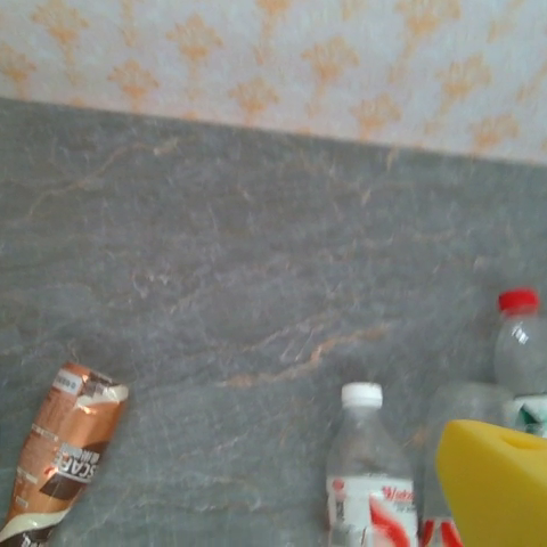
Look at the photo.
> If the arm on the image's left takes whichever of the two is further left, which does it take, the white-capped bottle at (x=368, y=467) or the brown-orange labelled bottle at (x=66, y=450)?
The brown-orange labelled bottle.
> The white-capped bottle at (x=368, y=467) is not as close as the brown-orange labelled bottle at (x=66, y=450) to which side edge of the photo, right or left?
Left.
